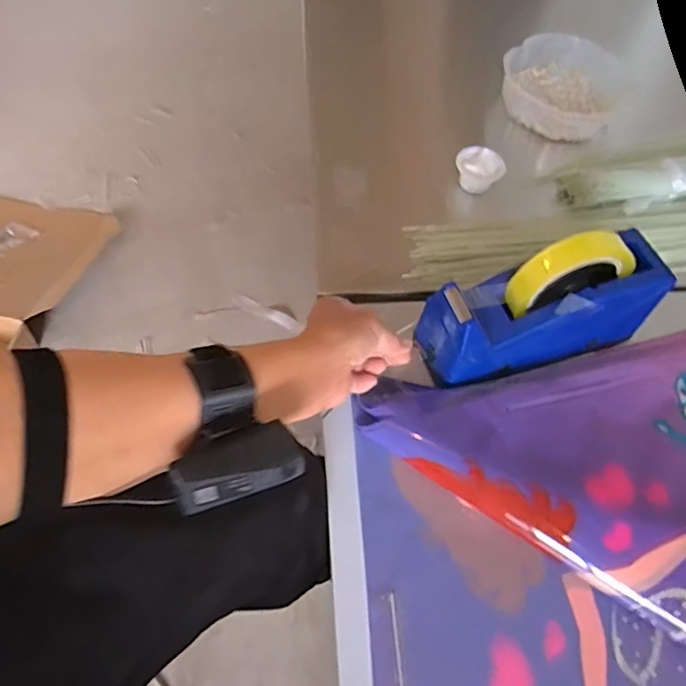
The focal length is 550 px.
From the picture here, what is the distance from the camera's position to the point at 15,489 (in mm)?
264

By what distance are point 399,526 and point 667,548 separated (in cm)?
19.4

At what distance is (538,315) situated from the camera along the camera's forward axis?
459 mm

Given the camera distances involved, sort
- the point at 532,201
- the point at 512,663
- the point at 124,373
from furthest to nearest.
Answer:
the point at 532,201, the point at 512,663, the point at 124,373

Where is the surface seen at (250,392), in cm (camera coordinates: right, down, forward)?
(-5.6, 3.0, 33.4)

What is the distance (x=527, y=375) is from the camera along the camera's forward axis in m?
0.491

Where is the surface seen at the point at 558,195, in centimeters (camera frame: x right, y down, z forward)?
(24.9, -17.1, 63.7)

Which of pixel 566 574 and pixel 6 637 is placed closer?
pixel 6 637

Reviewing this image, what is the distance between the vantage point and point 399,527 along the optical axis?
43.9 centimetres

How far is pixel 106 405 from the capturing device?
28.4cm

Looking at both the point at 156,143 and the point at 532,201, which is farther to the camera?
the point at 156,143

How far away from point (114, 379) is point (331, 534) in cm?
22.6

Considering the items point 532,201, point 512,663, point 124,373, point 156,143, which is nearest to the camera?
point 124,373

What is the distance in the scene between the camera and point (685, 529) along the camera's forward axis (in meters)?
0.406

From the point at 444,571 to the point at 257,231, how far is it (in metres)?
0.860

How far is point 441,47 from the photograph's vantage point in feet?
6.385

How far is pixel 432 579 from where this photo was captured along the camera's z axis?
418 millimetres

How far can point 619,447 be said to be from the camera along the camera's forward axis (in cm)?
45.2

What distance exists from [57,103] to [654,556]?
4.958 ft

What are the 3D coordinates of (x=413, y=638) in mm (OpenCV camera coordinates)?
(51, 214, 402)

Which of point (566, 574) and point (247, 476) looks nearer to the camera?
point (247, 476)

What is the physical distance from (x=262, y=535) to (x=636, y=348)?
37.8 cm

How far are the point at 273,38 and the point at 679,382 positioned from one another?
1.412 meters
